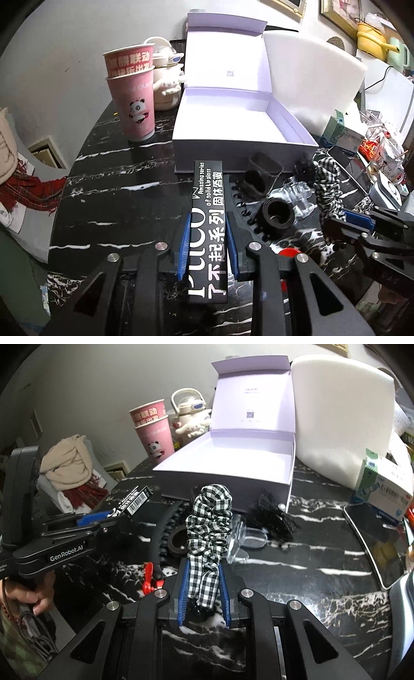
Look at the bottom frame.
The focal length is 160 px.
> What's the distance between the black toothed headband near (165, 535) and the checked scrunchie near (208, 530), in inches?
4.1 in
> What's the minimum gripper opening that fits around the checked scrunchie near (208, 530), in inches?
1.1 in
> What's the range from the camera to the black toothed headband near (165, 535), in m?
0.203 m
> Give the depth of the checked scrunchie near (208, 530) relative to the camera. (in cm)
11.5 cm
